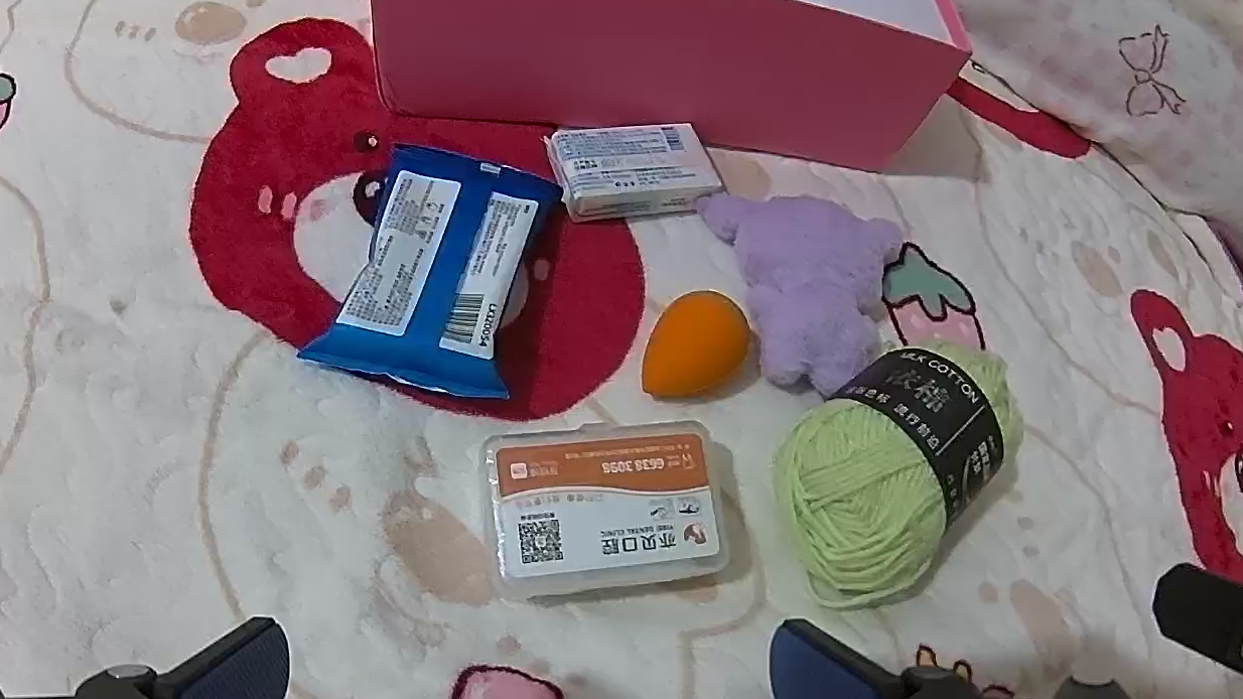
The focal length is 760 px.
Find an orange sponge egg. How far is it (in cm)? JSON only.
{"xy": [693, 345], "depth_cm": 30.5}
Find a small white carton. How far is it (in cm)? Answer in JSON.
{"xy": [636, 169], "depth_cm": 34.1}
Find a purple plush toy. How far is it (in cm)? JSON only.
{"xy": [807, 283], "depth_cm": 31.7}
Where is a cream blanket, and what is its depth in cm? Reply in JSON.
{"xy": [11, 434], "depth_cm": 28.1}
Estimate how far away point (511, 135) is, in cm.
36.3
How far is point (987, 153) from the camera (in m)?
0.394
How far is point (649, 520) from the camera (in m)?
0.274
